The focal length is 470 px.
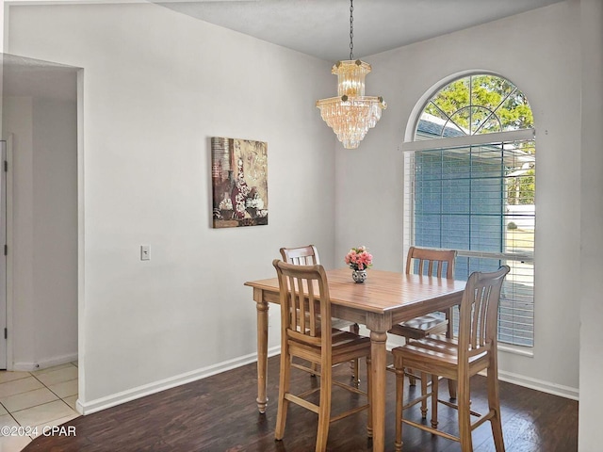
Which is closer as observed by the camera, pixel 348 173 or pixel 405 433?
pixel 405 433

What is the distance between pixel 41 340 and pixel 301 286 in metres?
2.71

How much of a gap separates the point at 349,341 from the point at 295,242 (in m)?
1.86

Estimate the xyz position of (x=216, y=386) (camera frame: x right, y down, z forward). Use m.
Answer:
(-0.64, 1.21, 3.52)

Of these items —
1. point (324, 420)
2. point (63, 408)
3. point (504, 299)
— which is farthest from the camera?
point (504, 299)

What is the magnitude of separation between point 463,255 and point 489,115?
119 centimetres

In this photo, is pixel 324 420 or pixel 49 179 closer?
pixel 324 420

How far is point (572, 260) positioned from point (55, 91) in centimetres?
410

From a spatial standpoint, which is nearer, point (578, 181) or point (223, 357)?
point (578, 181)

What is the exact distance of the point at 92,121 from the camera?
10.1 ft

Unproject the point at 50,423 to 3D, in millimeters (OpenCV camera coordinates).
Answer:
(-1584, 1245, 2934)

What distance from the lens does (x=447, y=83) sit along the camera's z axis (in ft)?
13.4

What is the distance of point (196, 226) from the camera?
3674mm

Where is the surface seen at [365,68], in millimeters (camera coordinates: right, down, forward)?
(409, -1015, 2992)

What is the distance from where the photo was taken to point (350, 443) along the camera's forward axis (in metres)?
2.68

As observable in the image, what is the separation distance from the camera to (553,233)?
11.1 ft

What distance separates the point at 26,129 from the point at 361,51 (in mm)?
3020

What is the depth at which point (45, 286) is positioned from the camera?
4.02 metres

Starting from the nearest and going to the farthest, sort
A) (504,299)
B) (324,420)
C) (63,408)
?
(324,420) < (63,408) < (504,299)

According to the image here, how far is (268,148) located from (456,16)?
6.05 ft

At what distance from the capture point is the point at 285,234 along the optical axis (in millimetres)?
4375

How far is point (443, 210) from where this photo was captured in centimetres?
413

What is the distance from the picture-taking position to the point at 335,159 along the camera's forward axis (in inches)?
191
